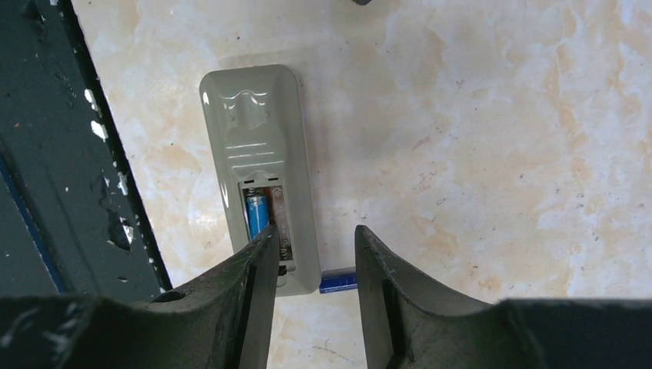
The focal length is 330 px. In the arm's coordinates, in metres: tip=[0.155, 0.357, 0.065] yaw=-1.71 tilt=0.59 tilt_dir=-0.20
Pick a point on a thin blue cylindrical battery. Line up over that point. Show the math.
Thin blue cylindrical battery: at (257, 201)
Where the gripper would land: (315, 205)
Gap right in the picture ≈ -0.031 m
Gap up in the picture ≈ 0.004 m
Picture right, in the arm's axes = (cos(yaw), sin(yaw)) = (cos(-1.71), sin(-1.71)) = (-0.139, -0.990)
Picture up, in the arm's axes = (-sin(yaw), cos(yaw)) = (0.990, -0.139)
Move = gap right · picture right + gap up · picture up = -0.031 · (-0.139, -0.990) + 0.004 · (0.990, -0.139) = (0.008, 0.030) m
Target = tip + move = (0.155, 0.357) + (0.008, 0.030) = (0.163, 0.387) m
Length of the move = √(0.008² + 0.030²) = 0.031 m
Lined up before the move (within 0.02 m)? 0.031 ≥ 0.02, so no
